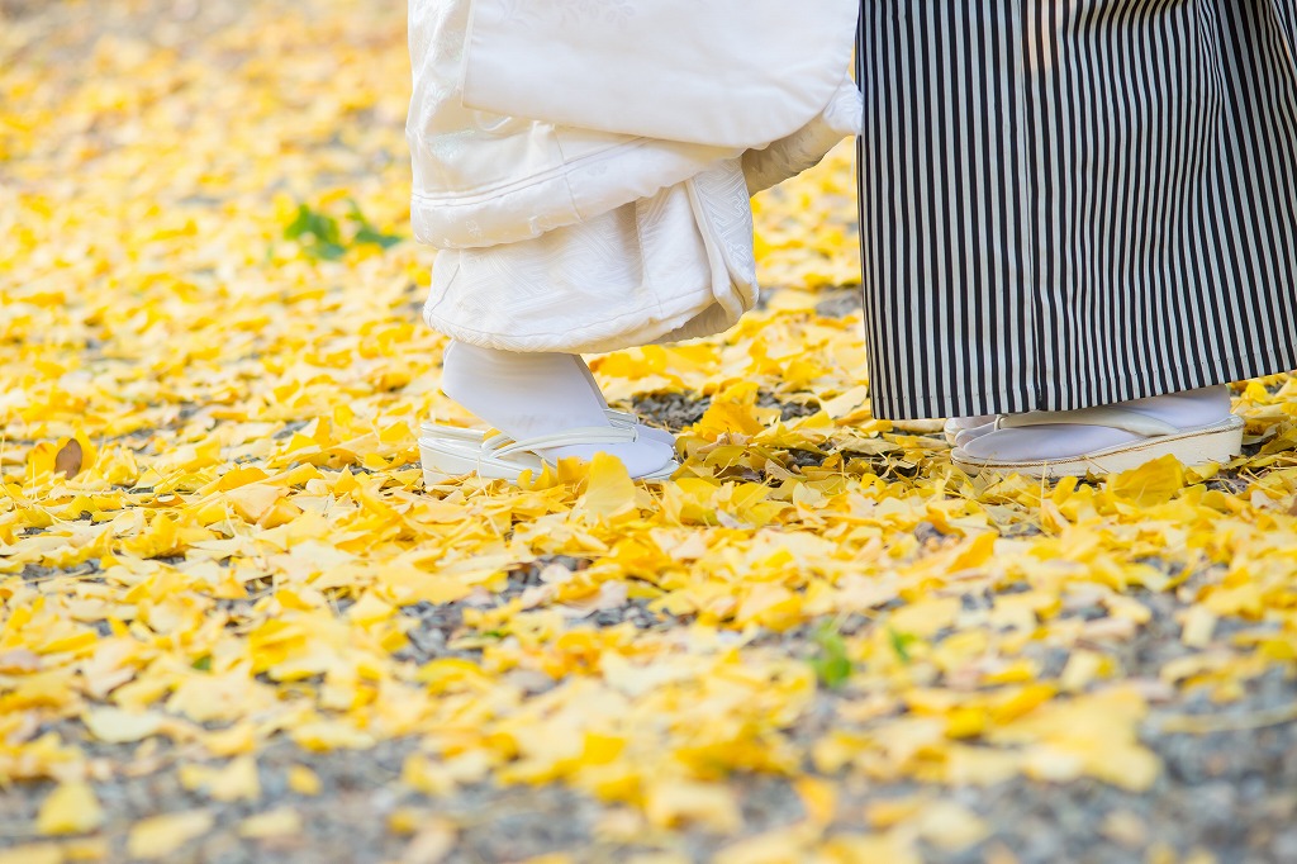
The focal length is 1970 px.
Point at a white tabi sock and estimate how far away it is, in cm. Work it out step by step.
Position in the image: (1100, 436)
Edges: (968, 454), (1227, 402)
Size in the image = sqrt((1227 - 968)**2 + (454 - 402)**2) = 264 px
Actual size ~ 23.3 cm
Distance = focal length * actual size / size in the image = 1970 * 23.3 / 264 = 173.9 cm
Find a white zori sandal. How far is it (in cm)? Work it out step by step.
Position in the image: (1115, 455)
Edges: (951, 452), (1241, 437)
Size in the image = sqrt((1241 - 951)**2 + (452 - 437)**2) = 290 px
Actual size ~ 25.5 cm
Distance = focal length * actual size / size in the image = 1970 * 25.5 / 290 = 173.2 cm
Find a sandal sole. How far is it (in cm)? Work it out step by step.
Position in the image: (1127, 455)
Edges: (954, 464), (1241, 440)
Size in the image = sqrt((1241 - 954)**2 + (464 - 440)**2) = 288 px
Actual size ~ 25.3 cm
Distance = focal length * actual size / size in the image = 1970 * 25.3 / 288 = 173.1 cm
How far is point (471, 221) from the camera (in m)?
1.642
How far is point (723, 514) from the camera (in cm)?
163.2
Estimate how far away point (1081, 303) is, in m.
1.677
